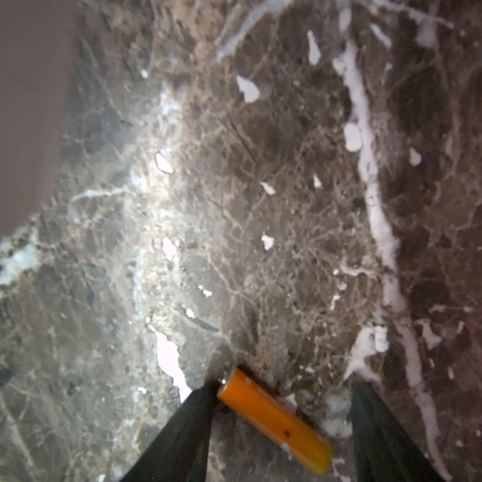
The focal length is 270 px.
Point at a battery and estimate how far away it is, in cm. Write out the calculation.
Pixel: (273, 419)
Opposite edges: (227, 382), (330, 462)
Size in the image = √((330 − 227)² + (462 − 382)²) = 130 px
Physical size ≈ 4.4 cm
Depth = focal length × physical size ÷ size in the image = 270 × 4.4 ÷ 130 = 9.1 cm
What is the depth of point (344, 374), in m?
0.096
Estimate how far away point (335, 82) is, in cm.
8.5
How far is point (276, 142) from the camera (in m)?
0.087
